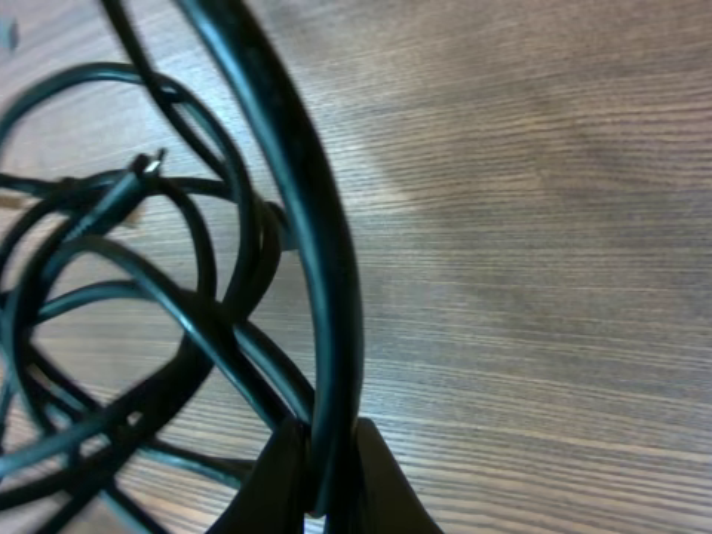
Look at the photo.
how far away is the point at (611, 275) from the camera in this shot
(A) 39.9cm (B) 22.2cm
(B) 22.2cm
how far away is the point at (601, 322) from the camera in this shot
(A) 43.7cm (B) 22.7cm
(B) 22.7cm
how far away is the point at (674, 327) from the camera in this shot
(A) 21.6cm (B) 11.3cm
(A) 21.6cm
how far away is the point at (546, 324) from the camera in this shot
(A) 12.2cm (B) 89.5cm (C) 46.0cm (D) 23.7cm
(D) 23.7cm
